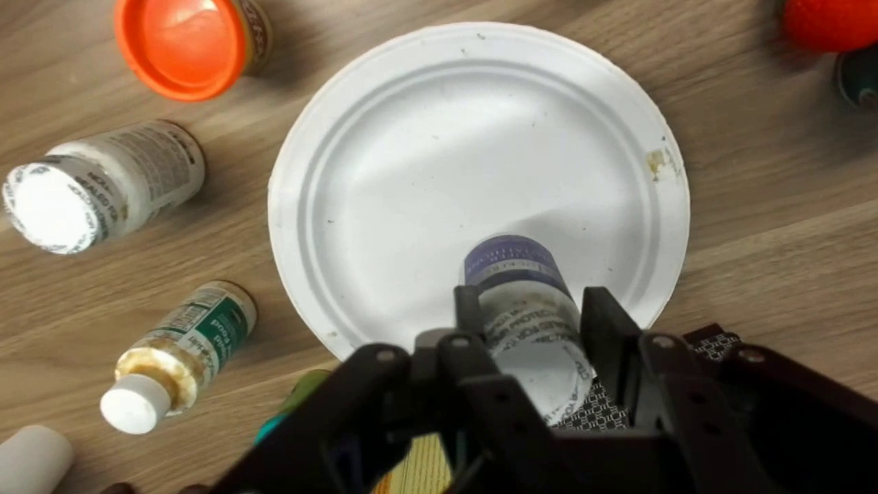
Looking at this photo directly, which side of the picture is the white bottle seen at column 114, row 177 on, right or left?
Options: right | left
left
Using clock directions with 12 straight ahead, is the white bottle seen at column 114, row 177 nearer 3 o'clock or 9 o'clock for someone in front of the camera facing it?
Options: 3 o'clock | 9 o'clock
3 o'clock
